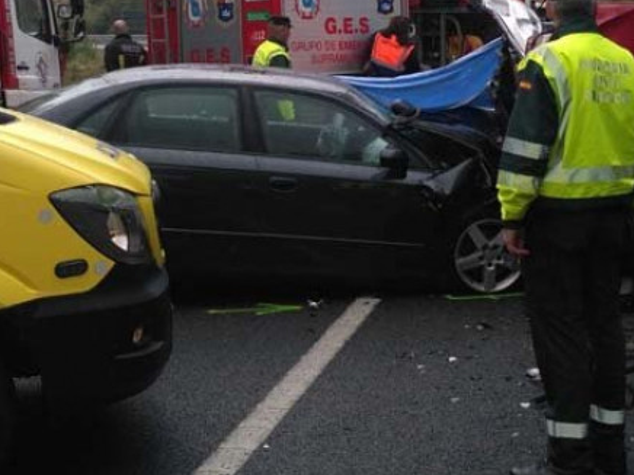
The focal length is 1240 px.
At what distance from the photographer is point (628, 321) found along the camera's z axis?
748 centimetres

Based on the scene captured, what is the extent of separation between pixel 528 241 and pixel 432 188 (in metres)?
3.21

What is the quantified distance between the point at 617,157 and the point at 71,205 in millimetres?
2071

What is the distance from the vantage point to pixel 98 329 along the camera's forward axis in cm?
458

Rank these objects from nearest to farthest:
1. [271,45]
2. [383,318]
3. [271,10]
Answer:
[383,318]
[271,45]
[271,10]

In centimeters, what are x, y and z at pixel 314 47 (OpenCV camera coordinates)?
(-3, -241, 1568)

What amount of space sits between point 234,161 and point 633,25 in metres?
2.63

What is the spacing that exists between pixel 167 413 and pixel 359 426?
920mm

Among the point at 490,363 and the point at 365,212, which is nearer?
the point at 490,363

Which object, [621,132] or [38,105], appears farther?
[38,105]

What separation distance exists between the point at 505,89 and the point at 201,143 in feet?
6.57

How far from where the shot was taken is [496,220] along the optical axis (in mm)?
8136

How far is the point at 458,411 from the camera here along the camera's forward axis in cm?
577

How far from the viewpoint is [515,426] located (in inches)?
218

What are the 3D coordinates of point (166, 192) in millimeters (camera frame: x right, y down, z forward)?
(-937, -282, 7798)

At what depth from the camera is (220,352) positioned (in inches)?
272

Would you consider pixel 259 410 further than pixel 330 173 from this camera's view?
No

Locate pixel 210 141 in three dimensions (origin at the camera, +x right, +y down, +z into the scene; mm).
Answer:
(-684, -617, 7994)

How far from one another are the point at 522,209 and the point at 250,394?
1993 millimetres

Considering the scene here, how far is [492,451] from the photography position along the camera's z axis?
5.22 m

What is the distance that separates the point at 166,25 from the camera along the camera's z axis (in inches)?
650

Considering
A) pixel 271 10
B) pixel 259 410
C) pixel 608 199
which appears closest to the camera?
pixel 608 199

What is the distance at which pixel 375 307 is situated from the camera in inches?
313
